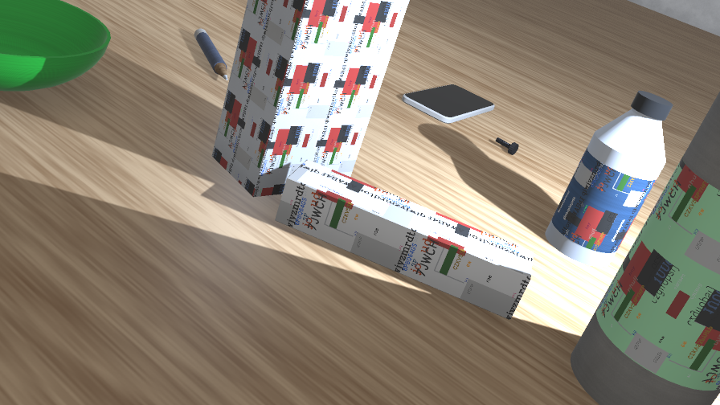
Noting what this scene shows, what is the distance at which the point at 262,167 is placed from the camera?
0.530m

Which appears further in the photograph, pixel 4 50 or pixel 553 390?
pixel 4 50

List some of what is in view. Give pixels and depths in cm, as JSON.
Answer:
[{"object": "box", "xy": [406, 238], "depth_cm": 49.6}, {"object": "bolt", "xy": [511, 148], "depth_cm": 80.8}, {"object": "phone", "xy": [447, 103], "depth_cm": 89.1}, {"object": "bottle", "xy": [611, 183], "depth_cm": 58.5}]

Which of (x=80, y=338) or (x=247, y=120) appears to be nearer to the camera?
(x=80, y=338)

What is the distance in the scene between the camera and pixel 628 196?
58.7 cm

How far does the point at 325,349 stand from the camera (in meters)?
0.409

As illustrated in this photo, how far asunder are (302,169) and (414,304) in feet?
0.430

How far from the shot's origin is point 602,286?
0.589 m

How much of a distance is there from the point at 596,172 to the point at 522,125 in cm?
35.2

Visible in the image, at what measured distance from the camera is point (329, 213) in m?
0.505

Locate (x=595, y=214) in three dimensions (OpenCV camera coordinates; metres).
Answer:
(0.201, 0.011, 0.598)

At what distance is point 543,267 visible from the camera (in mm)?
588

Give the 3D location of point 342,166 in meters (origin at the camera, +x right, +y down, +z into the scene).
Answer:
(-0.014, -0.030, 0.587)

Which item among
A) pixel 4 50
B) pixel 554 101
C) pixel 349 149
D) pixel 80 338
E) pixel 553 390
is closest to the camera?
pixel 80 338

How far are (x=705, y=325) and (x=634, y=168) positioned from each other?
20.5cm

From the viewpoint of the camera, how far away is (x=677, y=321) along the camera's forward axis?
1.322ft

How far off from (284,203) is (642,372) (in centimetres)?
26.3

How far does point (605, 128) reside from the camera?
1.951 ft
